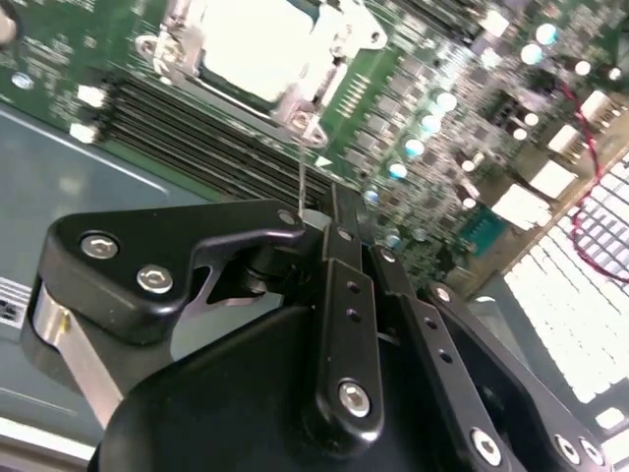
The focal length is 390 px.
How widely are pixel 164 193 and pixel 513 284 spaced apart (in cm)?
19.0

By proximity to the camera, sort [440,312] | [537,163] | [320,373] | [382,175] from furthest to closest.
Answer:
1. [382,175]
2. [537,163]
3. [440,312]
4. [320,373]

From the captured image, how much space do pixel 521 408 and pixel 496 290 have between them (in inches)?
5.01

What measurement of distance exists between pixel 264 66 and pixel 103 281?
0.475ft

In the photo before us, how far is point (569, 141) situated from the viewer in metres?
0.19

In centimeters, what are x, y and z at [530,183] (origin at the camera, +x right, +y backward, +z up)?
(10.4, -18.6, 2.4)

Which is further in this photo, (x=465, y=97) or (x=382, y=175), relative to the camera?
(x=382, y=175)

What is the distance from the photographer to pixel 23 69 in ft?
0.64

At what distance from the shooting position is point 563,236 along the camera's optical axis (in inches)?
7.07

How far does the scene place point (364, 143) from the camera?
20.0 centimetres

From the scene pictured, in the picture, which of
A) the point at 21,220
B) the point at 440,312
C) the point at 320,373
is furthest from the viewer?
the point at 21,220

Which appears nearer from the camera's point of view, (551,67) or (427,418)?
(427,418)

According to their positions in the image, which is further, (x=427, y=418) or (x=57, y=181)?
(x=57, y=181)

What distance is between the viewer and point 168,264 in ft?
0.25

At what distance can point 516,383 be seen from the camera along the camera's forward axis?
91mm

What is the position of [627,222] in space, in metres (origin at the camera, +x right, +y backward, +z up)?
(0.125, -0.154, 0.005)

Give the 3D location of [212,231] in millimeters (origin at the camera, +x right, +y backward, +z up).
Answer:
(-23, -92, 1)

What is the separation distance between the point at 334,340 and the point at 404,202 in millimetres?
163

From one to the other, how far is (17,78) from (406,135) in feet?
0.66

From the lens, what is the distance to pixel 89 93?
182 millimetres

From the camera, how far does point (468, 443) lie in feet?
0.20

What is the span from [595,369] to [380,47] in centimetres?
15.9

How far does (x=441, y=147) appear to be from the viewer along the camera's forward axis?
0.677 feet
